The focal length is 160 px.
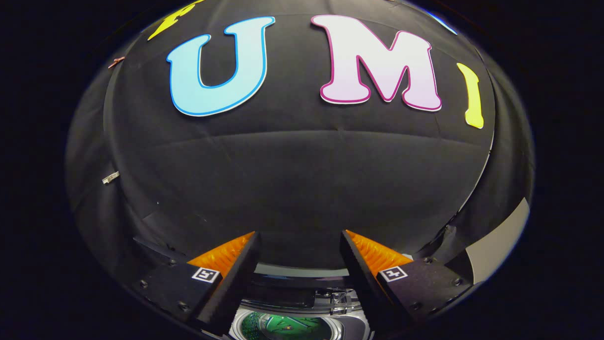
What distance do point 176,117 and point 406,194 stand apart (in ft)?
2.42

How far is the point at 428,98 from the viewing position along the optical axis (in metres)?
0.29

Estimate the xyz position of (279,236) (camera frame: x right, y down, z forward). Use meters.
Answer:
(-0.082, 0.271, 0.536)

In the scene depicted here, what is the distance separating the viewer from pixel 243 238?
0.429 ft

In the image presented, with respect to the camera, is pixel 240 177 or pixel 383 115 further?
pixel 240 177

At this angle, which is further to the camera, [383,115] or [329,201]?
[329,201]

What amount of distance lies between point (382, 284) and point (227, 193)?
465 millimetres

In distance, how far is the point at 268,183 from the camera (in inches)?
16.62

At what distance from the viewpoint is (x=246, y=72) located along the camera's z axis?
0.28 metres

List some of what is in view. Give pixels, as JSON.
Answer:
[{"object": "washing machine", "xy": [299, 305]}, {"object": "clothes", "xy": [283, 330]}]

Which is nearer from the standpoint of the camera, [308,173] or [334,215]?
[308,173]

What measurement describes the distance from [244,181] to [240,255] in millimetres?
341

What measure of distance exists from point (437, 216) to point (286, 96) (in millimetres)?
807

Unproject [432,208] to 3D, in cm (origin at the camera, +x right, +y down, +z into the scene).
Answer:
(53.5, 17.6, 49.0)

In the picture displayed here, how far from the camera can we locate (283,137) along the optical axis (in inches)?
14.21

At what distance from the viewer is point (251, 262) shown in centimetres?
10.8

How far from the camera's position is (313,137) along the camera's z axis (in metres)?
0.36

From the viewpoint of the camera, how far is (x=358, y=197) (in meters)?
0.45
